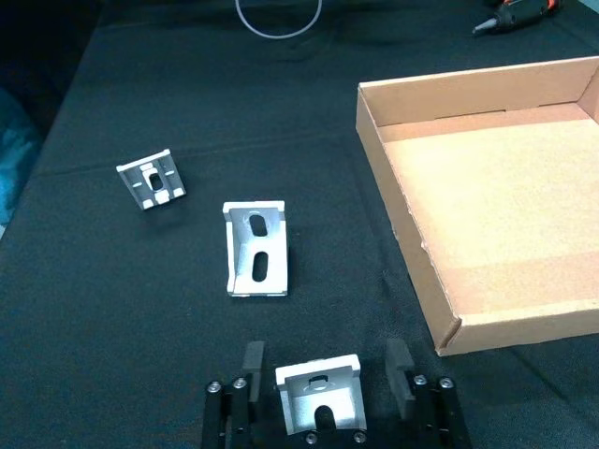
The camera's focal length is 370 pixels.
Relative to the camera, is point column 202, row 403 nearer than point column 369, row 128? Yes.
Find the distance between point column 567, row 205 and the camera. Approximately 9.9 in.
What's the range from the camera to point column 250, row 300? Approximately 8.6 in.
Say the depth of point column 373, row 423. Approximately 6.9 in.
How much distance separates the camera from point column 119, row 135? Approximately 12.7 in.
